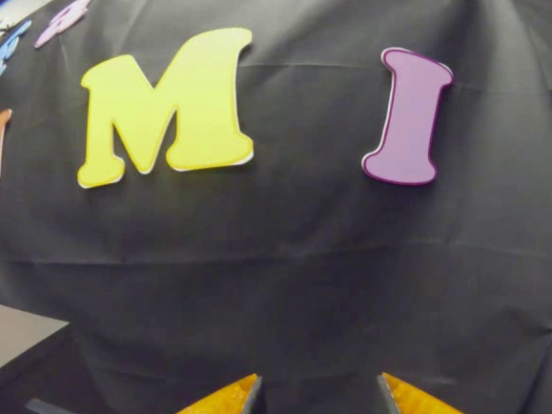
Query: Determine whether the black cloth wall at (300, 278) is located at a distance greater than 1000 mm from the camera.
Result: No
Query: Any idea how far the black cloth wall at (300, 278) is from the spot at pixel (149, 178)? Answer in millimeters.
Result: About 361 mm
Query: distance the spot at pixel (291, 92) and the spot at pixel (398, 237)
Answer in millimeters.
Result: About 361 mm
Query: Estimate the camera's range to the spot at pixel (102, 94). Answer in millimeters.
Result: About 526 mm
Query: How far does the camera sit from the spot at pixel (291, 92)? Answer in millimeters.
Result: About 509 mm
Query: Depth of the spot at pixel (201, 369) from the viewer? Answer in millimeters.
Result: About 592 mm
